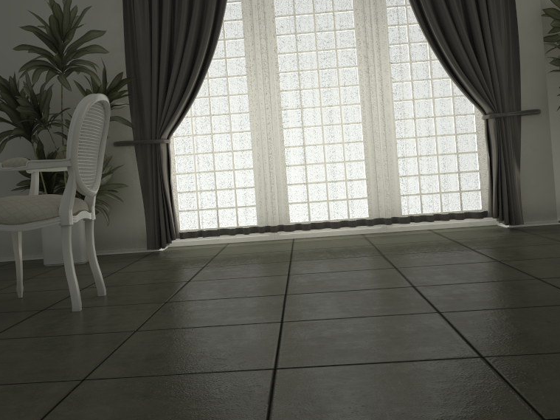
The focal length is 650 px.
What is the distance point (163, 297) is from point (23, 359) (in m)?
1.08

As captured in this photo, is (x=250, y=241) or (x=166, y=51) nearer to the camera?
(x=166, y=51)

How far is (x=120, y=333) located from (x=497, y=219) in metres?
3.68

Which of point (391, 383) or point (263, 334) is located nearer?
point (391, 383)

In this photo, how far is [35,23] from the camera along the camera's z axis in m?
5.61

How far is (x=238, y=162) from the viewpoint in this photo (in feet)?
18.3

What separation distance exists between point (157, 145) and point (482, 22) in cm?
282

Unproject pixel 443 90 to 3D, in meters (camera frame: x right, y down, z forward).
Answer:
(1.36, -1.00, 5.41)

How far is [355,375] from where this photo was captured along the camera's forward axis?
188 centimetres

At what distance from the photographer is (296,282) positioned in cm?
353

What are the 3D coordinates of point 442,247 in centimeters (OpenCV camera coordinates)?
(112, 26, 454)

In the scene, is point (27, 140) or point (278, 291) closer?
point (278, 291)

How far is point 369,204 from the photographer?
18.0ft

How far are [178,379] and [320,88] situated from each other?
3950 millimetres

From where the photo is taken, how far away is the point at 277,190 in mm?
5591

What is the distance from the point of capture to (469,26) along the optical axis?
17.6 feet

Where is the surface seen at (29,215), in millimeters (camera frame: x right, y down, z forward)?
(-1188, 28, 3080)

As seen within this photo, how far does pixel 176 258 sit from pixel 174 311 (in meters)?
2.05

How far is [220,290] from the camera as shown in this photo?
3442 millimetres

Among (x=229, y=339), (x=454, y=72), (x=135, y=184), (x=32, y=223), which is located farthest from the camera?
(x=135, y=184)

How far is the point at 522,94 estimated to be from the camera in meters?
5.49

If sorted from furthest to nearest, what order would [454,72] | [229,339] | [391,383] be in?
[454,72] → [229,339] → [391,383]

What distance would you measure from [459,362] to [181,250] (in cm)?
389
